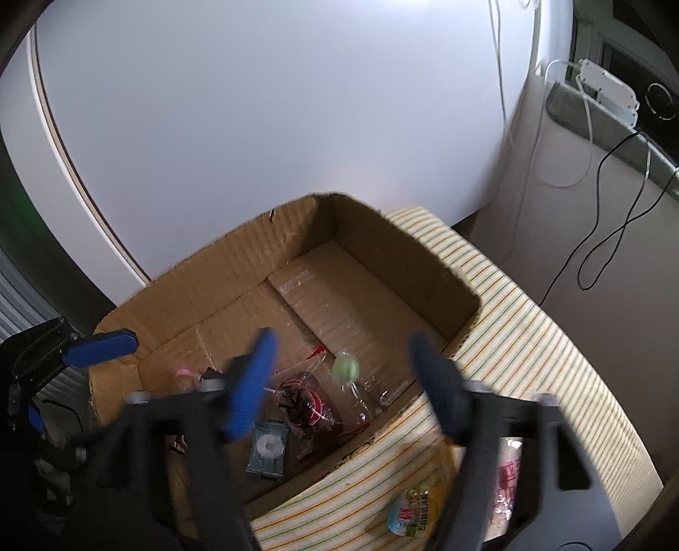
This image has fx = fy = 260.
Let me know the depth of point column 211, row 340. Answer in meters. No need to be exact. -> Around 0.20m.
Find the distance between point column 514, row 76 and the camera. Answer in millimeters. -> Estimated at 268mm.
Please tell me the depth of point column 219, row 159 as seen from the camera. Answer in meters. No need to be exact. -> Roughly 0.16m from the viewpoint.
